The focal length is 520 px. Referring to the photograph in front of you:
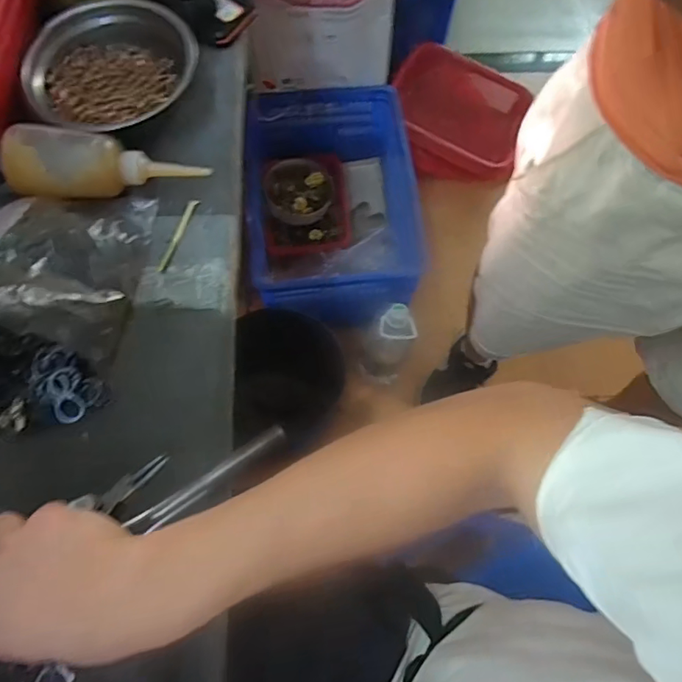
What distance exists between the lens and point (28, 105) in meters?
0.489

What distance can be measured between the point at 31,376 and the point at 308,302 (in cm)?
70.6

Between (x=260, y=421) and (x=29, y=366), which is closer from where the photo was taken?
(x=29, y=366)

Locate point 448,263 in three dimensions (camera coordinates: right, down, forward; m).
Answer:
(0.294, -0.211, 1.438)

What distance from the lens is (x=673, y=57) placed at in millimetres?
352

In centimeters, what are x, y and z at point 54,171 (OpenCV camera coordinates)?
(-25.8, -15.3, 47.0)

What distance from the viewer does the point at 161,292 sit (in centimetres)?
47.2

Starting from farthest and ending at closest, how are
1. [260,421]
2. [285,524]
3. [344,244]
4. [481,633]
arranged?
[344,244], [260,421], [481,633], [285,524]

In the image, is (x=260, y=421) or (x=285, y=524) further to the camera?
(x=260, y=421)

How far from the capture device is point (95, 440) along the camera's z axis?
43.0cm

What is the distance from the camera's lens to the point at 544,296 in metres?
0.595

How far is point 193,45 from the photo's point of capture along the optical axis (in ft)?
1.673

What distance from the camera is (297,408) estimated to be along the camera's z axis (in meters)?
0.942

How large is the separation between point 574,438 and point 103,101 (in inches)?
21.26

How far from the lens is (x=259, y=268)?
1088 mm

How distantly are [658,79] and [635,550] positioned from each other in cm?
32.4

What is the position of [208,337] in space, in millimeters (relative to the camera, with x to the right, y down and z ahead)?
(-115, -3, 452)

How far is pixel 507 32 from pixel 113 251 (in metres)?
1.735

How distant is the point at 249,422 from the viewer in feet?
2.948

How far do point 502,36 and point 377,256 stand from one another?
108.4 centimetres

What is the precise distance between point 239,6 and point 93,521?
54.5 cm

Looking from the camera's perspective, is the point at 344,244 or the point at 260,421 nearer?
the point at 260,421

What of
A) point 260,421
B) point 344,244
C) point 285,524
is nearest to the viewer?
point 285,524
